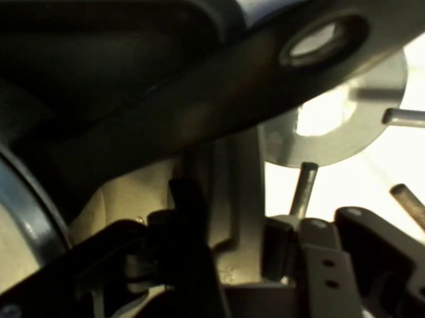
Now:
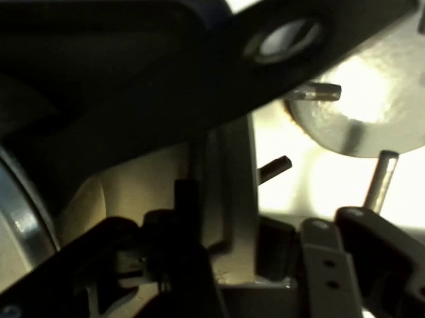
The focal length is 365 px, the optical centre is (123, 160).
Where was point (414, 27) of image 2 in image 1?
hidden
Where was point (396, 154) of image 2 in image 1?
[316, 166]
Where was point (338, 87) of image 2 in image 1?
hidden
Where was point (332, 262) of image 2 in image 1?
on the gripper
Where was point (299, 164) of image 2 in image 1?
hidden
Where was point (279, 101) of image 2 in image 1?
hidden
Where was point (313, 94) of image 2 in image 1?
hidden
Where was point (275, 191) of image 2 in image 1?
hidden
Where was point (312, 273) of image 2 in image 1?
on the gripper
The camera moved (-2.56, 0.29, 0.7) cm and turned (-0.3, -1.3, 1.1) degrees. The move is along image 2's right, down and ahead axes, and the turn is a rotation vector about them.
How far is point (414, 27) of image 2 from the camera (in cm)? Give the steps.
Same point in image 1: hidden, so can't triangulate
Depth by eye ≈ 15.4 cm
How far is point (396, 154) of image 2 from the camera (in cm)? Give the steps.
Same point in image 1: (316, 166)
Lens distortion: small
Corrected for the turn = (316, 166) rotated by (0.3, 1.3, -1.1) degrees = (327, 160)
Disparity in x = 327 − 396 = -69 px
Pixels from centre = 327 − 123 = 204 px
Depth = (focal length × move right − pixels from centre × move ahead) / disparity = (365 × (-2.56) − 204 × 0.7) / (-69) = (-934.4 − 142.8) / (-69) = -1077.2 / (-69) = 15.6 cm
